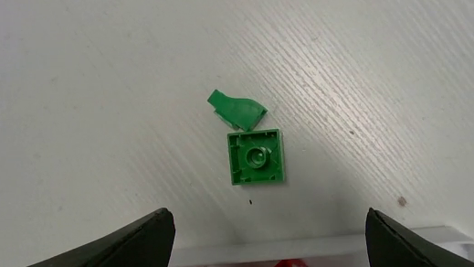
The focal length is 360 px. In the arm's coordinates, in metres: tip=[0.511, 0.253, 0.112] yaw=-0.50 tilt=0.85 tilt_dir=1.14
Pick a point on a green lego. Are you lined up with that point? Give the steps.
Green lego: pixel (257, 160)
Spot straight below the gripper: (285, 197)
Error right in the image ≈ -0.017 m
Error up in the image ≈ 0.024 m
Image right, in the arm's axes = (cos(yaw), sin(yaw)) = (cos(-0.50), sin(-0.50)) = (0.878, -0.479)
Image up, in the arm's axes = (-sin(yaw), cos(yaw)) = (0.479, 0.878)
Move = error right * image right + error up * image up = -0.017 * (0.878, -0.479) + 0.024 * (0.479, 0.878) = (-0.003, 0.029) m
New position = tip + move = (0.511, 0.253) + (-0.003, 0.029) = (0.508, 0.282) m
Length of the move = sqrt((-0.003)^2 + 0.029^2) = 0.029 m
Lined up (within 0.02 m)? 0.029 >= 0.02, so no
